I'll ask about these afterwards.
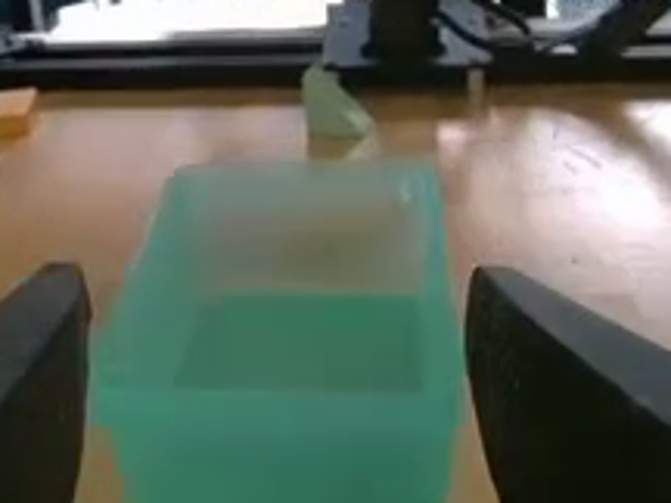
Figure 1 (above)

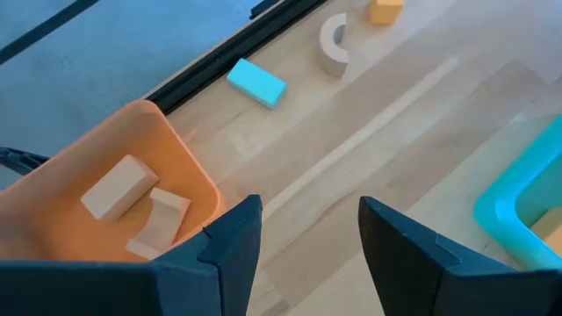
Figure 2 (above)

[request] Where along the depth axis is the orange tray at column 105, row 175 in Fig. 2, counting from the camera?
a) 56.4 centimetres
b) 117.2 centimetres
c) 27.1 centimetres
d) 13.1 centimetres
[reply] c
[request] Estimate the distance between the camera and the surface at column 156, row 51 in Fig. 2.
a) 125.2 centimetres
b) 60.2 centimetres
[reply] a
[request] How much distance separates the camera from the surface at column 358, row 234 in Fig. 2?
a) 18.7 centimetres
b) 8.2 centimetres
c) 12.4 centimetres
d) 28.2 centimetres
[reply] d
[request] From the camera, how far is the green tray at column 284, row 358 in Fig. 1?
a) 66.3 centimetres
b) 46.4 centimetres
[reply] b
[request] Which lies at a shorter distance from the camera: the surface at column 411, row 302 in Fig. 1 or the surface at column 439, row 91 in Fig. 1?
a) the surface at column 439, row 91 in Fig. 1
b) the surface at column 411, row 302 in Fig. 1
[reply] b
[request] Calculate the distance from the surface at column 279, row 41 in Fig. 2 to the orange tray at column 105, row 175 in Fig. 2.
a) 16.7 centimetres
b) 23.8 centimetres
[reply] b
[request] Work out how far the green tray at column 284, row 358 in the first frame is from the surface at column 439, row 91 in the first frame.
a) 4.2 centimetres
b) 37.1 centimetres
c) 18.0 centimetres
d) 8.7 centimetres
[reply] b
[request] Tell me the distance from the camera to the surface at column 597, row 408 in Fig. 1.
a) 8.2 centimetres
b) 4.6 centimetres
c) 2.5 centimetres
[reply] a
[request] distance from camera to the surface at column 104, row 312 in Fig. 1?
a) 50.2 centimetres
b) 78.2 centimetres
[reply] a
